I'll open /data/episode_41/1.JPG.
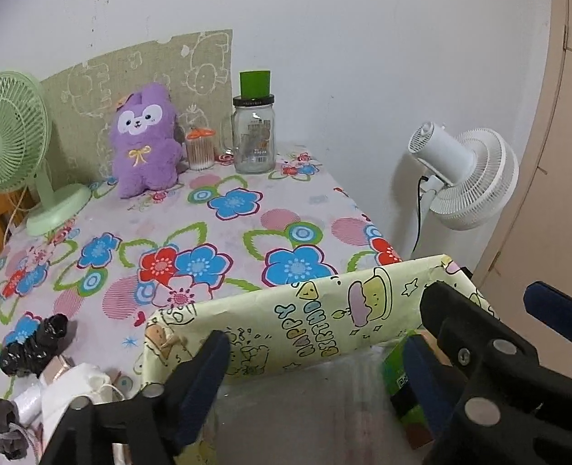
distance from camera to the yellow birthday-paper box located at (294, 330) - 16.0 cm
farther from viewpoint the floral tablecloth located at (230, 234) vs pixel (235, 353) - The floral tablecloth located at (230, 234)
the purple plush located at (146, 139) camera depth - 43.4 cm
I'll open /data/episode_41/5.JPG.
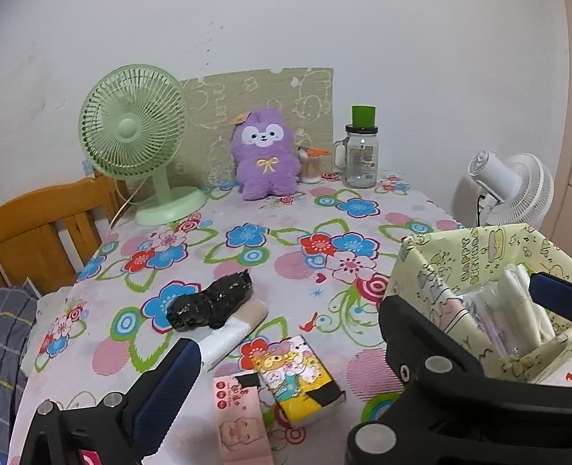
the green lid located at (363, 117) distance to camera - 54.6 cm
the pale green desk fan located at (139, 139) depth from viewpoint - 41.8 cm
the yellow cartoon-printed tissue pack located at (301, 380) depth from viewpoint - 20.1 cm
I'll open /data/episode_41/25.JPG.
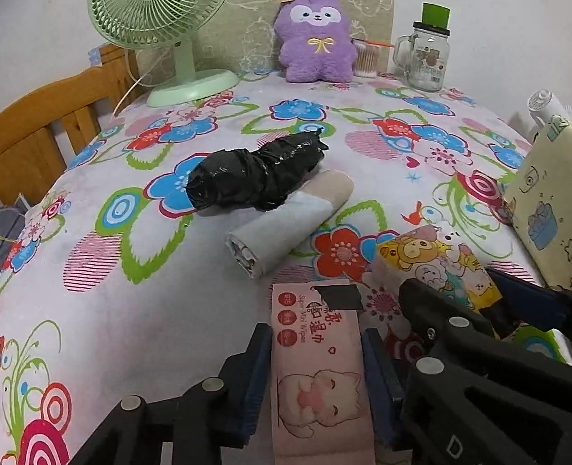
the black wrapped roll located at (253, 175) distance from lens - 17.1 cm
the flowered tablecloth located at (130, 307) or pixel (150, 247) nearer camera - The flowered tablecloth located at (130, 307)
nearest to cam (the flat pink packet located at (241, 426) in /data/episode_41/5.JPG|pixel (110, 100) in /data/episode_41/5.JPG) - The flat pink packet located at (241, 426) in /data/episode_41/5.JPG
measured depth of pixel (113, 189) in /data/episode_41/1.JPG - 49.6 cm
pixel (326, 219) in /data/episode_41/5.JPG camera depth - 49.0 cm
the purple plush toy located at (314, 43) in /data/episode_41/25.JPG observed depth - 39.8 cm
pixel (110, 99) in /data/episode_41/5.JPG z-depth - 37.1 cm
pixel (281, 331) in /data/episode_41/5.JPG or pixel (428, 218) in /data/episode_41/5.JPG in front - Pixel (281, 331) in /data/episode_41/5.JPG
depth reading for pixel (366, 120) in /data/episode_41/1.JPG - 63.9 cm
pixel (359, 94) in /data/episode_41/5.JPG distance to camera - 64.7 cm
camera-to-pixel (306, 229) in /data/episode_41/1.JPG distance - 36.4 cm
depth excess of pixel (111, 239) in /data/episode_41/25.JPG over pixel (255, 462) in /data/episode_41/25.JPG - 9.7 cm
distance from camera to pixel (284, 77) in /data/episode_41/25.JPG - 47.6 cm
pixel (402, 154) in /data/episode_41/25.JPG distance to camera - 24.4 cm
